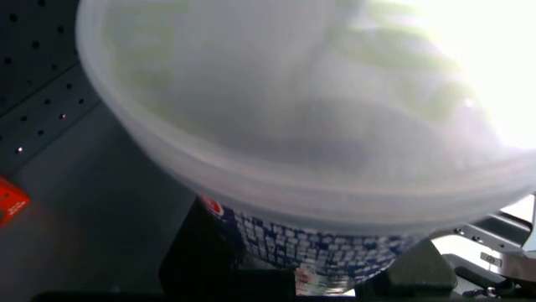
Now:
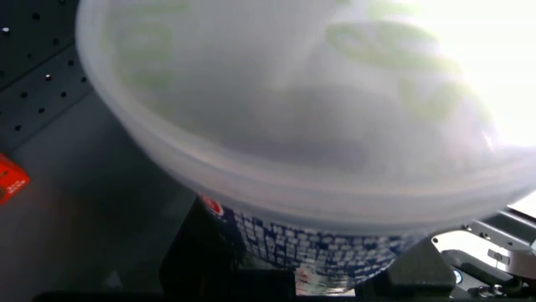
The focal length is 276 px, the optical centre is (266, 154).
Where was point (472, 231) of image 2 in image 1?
[465, 235]
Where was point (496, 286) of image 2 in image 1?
[489, 289]
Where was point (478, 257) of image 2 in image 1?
[471, 261]
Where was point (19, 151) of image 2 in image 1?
[19, 173]
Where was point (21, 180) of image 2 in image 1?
[21, 202]
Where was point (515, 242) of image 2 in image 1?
[507, 245]
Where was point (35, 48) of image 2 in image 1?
[35, 74]
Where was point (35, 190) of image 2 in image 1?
[35, 211]
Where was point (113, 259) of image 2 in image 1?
[113, 276]
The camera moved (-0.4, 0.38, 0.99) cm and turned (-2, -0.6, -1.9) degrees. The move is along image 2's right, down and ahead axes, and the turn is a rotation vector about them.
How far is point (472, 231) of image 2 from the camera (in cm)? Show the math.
Match in image 1: (465, 235)
Lens distortion: small
With the camera's turn undone = (465, 235) rotated by (2, 0.6, 1.9) degrees = (465, 232)
Parallax in x = 465 - 472 = -7 px, too small to triangulate
Depth ≈ 39.6 cm
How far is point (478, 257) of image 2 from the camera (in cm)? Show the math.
Match in image 1: (471, 261)
Lens distortion: small
With the camera's turn undone = (471, 261) rotated by (2, 0.6, 1.9) degrees = (469, 258)
Parallax in x = 469 - 478 = -9 px, too small to triangulate
Depth ≈ 37.5 cm
